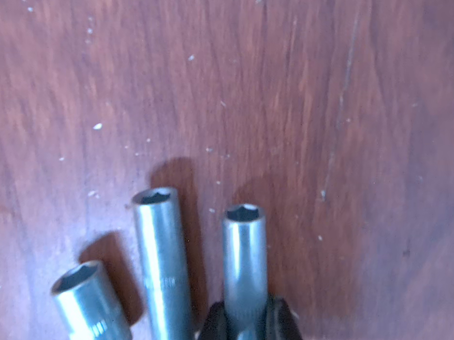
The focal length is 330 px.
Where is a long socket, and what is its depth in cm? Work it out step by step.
Location: (156, 204)
Endpoints: (143, 282), (188, 276)
Apparent span = sqrt((188 - 143)^2 + (282 - 276)^2) = 45 px
Actual span: about 1.1 cm
Distance = focal length * actual span / apparent span = 330 * 1.1 / 45 = 8.1 cm
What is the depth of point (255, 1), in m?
0.079
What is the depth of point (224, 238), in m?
0.084
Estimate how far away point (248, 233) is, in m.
0.081
